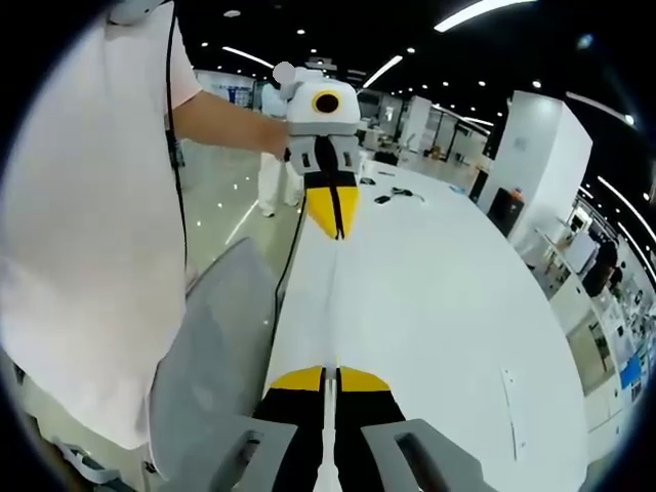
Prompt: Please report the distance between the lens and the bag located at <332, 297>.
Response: Around 51.0 centimetres

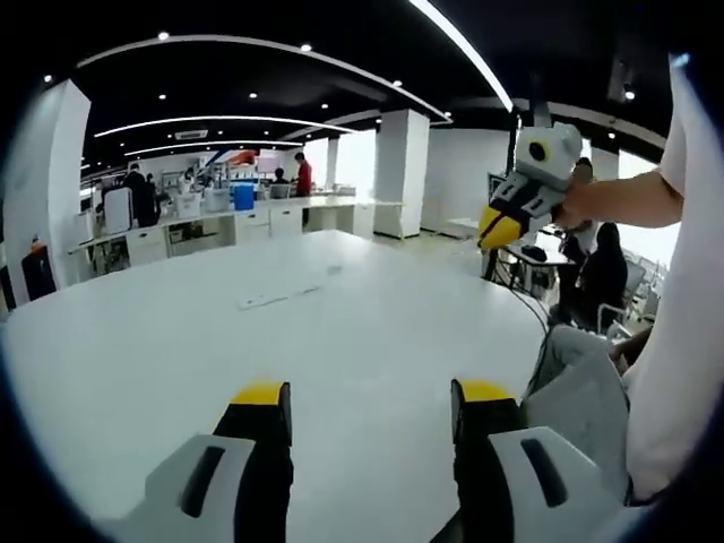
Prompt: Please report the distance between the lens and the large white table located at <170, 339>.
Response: Around 36.9 centimetres

